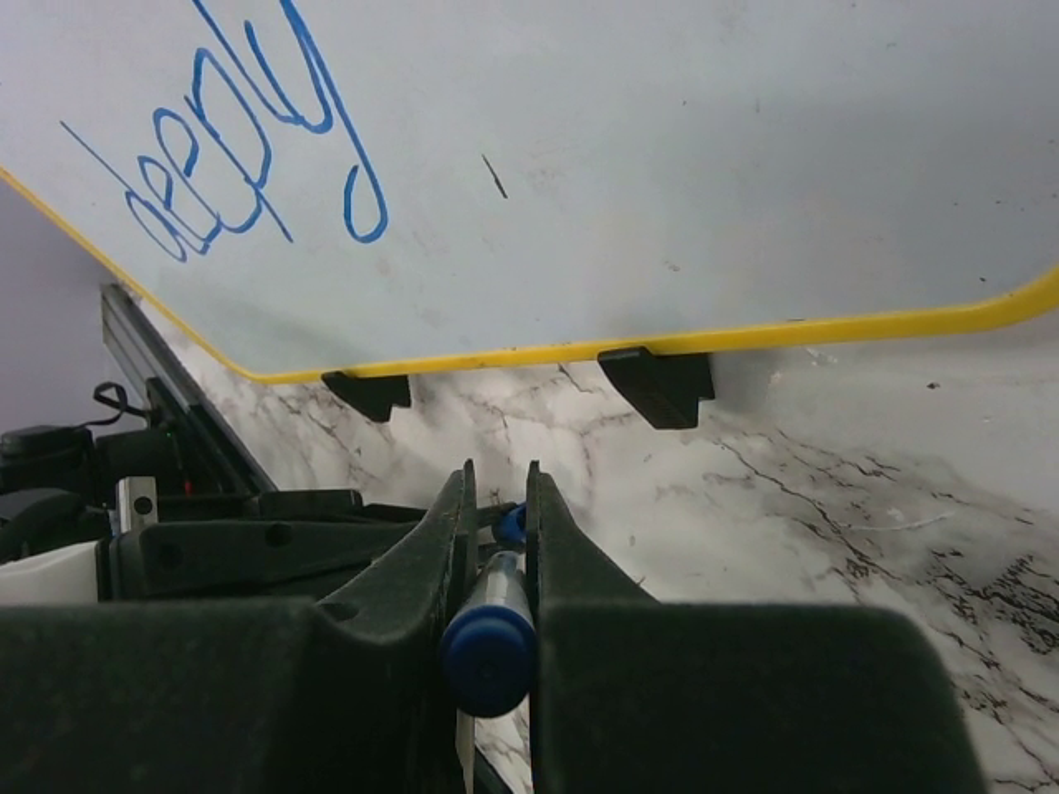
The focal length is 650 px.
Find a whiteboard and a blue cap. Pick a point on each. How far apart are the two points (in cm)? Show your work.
Whiteboard: pixel (369, 186), depth ≈ 16.4 cm
Blue cap: pixel (490, 644), depth ≈ 6.4 cm
Gap in the image plane ≈ 8.7 cm
Depth gap = 16.4 - 6.4 = 10.0 cm
Distance = √(gap in the image plane² + depth gap²) = √(8.7² + 10.0²) = 13.3 cm
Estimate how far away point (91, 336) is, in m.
0.741
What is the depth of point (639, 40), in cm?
10.2
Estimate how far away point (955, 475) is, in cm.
14.1
